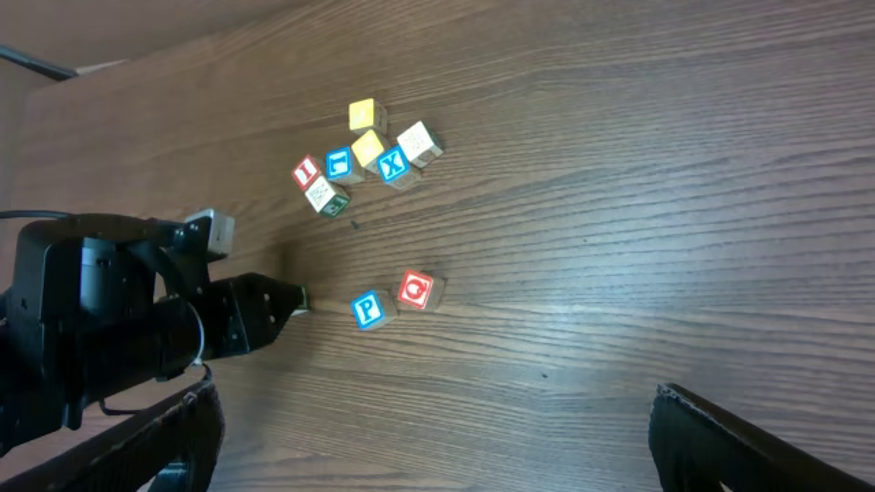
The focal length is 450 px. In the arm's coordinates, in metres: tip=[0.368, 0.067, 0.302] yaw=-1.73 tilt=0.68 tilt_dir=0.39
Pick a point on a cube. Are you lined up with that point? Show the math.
Cube: pixel (345, 171)
Spot straight below the gripper: (575, 331)
Gap right in the picture ≈ -0.222 m
Gap up in the picture ≈ 0.159 m
Picture right, in the arm's axes = (cos(yaw), sin(yaw)) = (cos(-1.73), sin(-1.73)) = (-0.159, -0.987)
Picture up, in the arm's axes = (-sin(yaw), cos(yaw)) = (0.987, -0.159)
Move = gap right × picture right + gap up × picture up = -0.222 × (-0.159, -0.987) + 0.159 × (0.987, -0.159) = (0.192, 0.194) m
Target = tip + move = (0.368, 0.067) + (0.192, 0.194) = (0.560, 0.261) m
Distance to move = √(0.192² + 0.194²) = 0.273 m
Lined up (within 0.02 m)? 0.273 ≥ 0.02, so no
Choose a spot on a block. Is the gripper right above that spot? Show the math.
Block: pixel (375, 312)
Spot straight below the gripper: (575, 331)
Gap right in the picture ≈ -0.180 m
Gap up in the picture ≈ 0.015 m
Picture right, in the arm's axes = (cos(yaw), sin(yaw)) = (cos(-1.73), sin(-1.73)) = (-0.159, -0.987)
Picture up, in the arm's axes = (-sin(yaw), cos(yaw)) = (0.987, -0.159)
Move = gap right × picture right + gap up × picture up = -0.180 × (-0.159, -0.987) + 0.015 × (0.987, -0.159) = (0.043, 0.175) m
Target = tip + move = (0.368, 0.067) + (0.043, 0.175) = (0.411, 0.242) m
Distance to move = √(0.043² + 0.175²) = 0.180 m
Lined up (within 0.02 m)? 0.180 ≥ 0.02, so no
